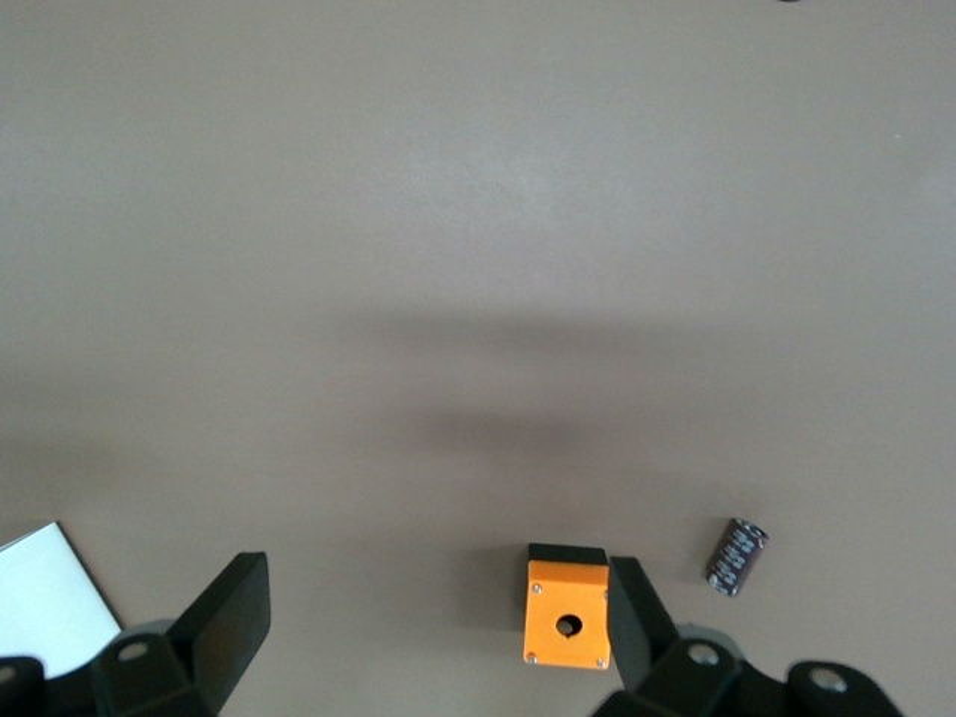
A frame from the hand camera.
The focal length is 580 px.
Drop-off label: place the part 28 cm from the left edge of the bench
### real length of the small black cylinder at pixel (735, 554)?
66 millimetres.

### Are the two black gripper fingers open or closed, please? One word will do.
Open

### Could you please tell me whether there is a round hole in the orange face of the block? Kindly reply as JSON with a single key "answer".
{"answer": "yes"}

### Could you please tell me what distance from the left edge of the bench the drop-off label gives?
28 cm

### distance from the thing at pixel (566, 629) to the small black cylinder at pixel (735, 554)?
160 millimetres.

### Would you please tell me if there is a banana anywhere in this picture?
No, there isn't.

